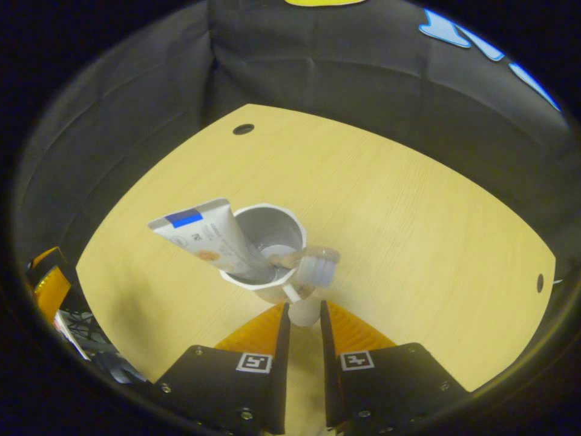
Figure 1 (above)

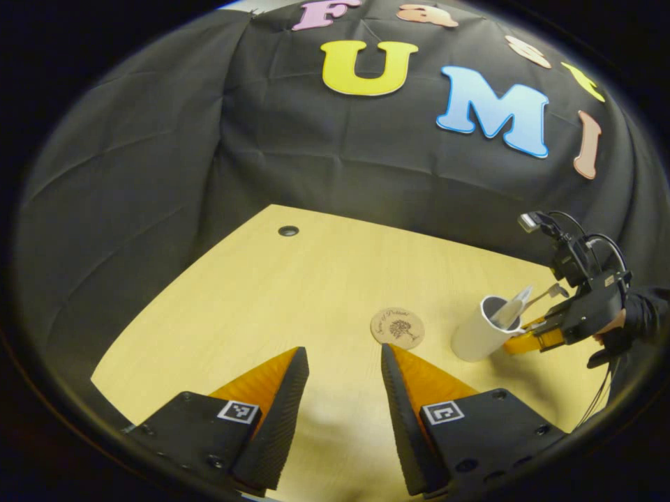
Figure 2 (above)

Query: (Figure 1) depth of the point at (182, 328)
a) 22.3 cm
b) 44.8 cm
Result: a
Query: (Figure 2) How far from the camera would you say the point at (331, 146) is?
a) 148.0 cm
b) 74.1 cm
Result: b
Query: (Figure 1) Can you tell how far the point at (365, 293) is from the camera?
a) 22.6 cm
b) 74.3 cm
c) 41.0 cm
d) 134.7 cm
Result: a
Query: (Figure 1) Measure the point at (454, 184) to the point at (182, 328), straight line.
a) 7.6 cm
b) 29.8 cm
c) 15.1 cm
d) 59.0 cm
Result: d
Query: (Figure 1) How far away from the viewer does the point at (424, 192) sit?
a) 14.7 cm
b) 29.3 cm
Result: b
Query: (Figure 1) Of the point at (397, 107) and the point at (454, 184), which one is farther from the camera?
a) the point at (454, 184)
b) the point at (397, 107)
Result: b
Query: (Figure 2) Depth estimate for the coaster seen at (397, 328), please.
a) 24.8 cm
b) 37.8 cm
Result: b
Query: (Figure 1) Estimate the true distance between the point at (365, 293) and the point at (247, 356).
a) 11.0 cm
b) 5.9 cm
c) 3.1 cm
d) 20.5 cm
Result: d
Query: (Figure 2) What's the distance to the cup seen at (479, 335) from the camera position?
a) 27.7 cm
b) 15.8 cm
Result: a
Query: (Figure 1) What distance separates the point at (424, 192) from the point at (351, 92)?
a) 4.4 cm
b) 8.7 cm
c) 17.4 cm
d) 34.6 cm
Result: d
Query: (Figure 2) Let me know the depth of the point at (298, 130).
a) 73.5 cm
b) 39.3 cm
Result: a
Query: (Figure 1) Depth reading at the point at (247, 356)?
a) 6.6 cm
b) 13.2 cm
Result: a
